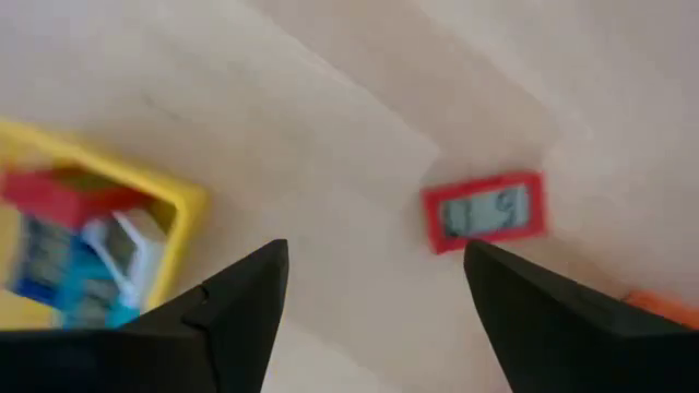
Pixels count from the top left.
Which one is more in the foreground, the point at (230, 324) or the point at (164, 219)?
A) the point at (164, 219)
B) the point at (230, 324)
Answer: B) the point at (230, 324)
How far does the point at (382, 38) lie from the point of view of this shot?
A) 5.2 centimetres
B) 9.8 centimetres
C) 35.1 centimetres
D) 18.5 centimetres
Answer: D) 18.5 centimetres
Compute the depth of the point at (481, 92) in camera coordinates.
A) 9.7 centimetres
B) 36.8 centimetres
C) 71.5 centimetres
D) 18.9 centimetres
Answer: D) 18.9 centimetres
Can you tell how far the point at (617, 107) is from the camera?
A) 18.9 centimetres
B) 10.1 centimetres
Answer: A) 18.9 centimetres
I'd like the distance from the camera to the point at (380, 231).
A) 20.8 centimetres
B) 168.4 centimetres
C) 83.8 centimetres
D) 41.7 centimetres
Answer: A) 20.8 centimetres
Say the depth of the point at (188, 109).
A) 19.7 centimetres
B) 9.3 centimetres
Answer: A) 19.7 centimetres
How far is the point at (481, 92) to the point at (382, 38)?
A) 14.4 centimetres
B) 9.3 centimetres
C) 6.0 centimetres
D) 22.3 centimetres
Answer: C) 6.0 centimetres
